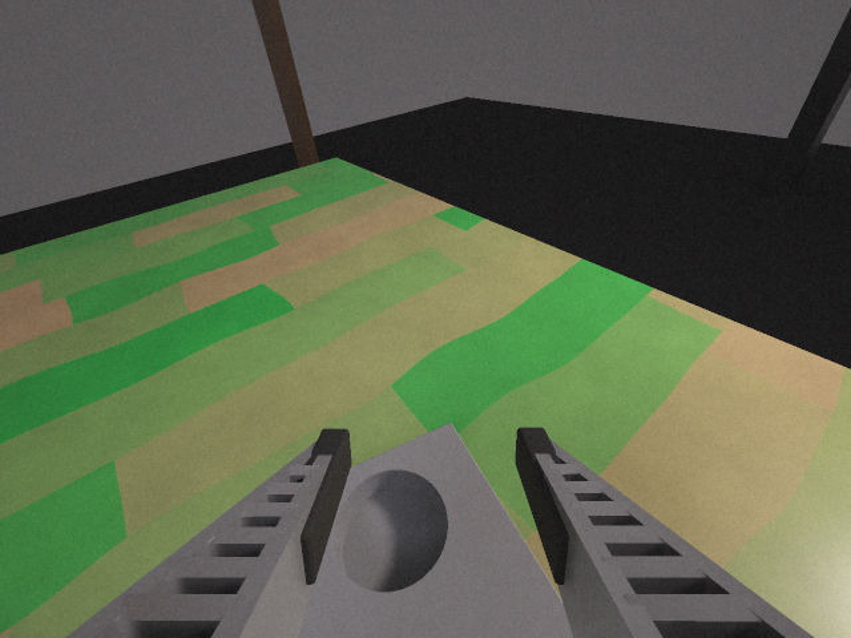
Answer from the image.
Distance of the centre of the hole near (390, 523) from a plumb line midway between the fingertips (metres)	0.026
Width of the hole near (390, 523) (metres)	0.048
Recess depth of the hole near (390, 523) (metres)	0.018
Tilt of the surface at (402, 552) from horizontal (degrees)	0
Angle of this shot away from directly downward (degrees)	51
